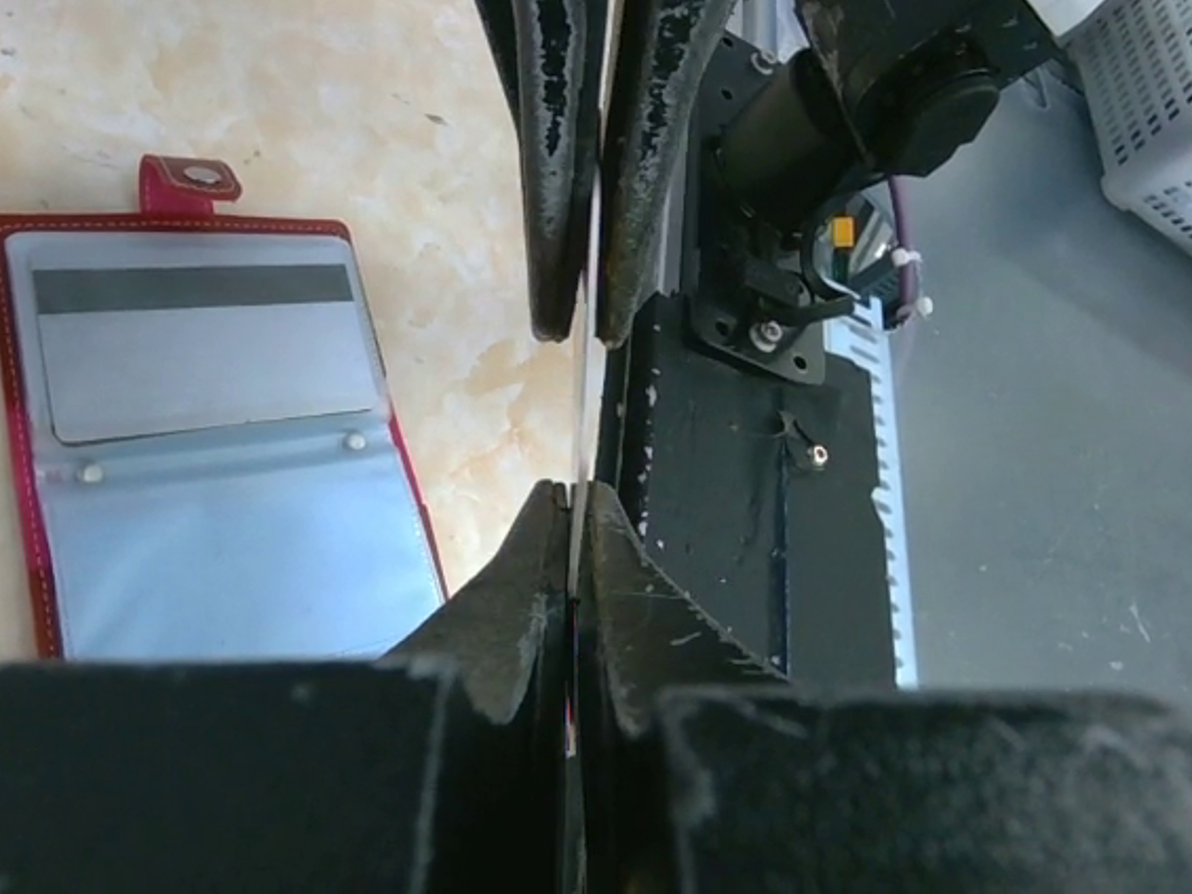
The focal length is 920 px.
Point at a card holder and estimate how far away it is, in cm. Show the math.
Position in the image: (214, 481)
Opposite edges: (12, 443), (384, 388)
Size in pixels = sqrt((384 - 12)^2 + (443 - 388)^2) = 376 px
Actual size: about 9.6 cm
Distance from the camera = focal length * actual size / size in pixels = 920 * 9.6 / 376 = 23.5 cm
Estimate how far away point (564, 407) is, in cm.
32.3
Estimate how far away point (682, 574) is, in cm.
31.6
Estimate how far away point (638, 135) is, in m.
0.099
